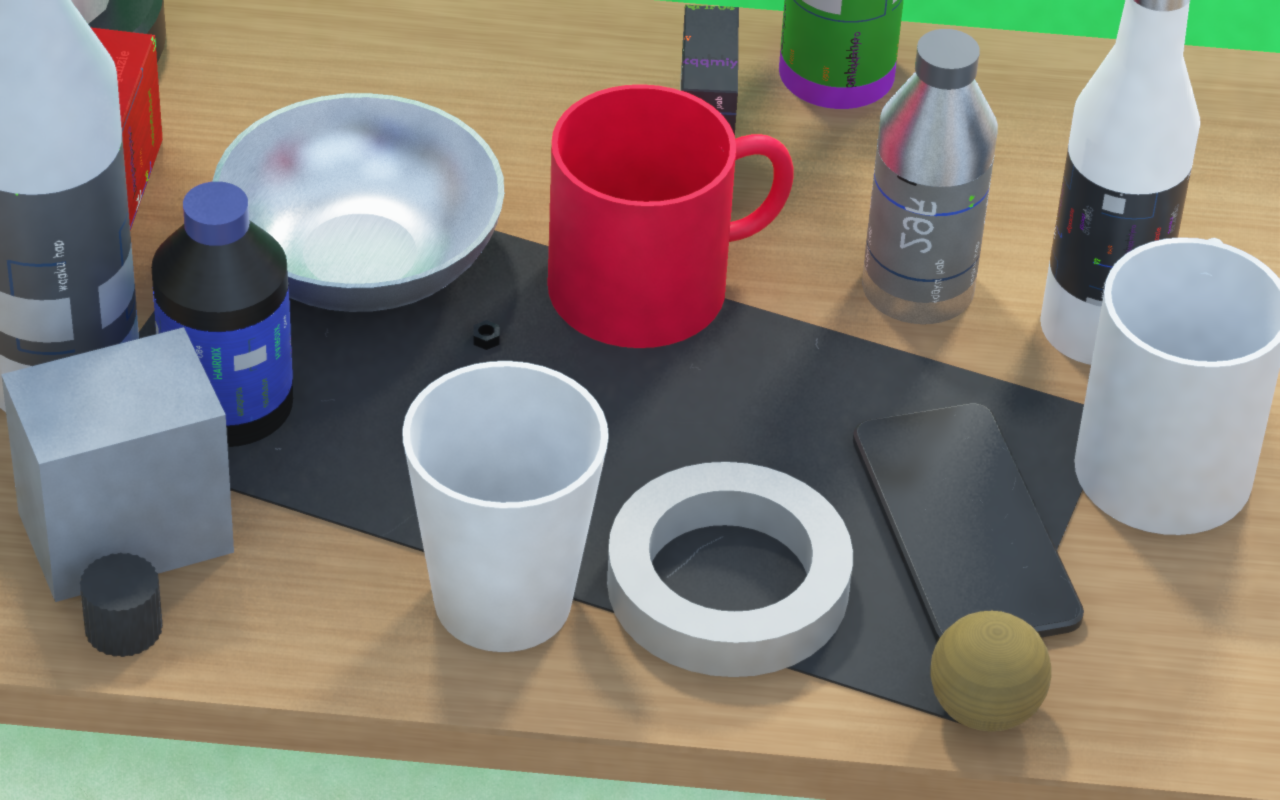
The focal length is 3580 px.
* **distance camera to the cap at (121, 604):** 1.6m
* **depth of the block at (120, 458):** 1.6m
* **the nut at (487, 330) z-depth:** 1.8m
* **camera-to-spot at pixel (446, 129) distance:** 1.8m
* **distance from the cap at (121, 604) to the spot at pixel (446, 129):** 0.3m
* **the spot at pixel (1194, 330) camera range:** 1.7m
* **the spot at pixel (1220, 475) depth:** 1.7m
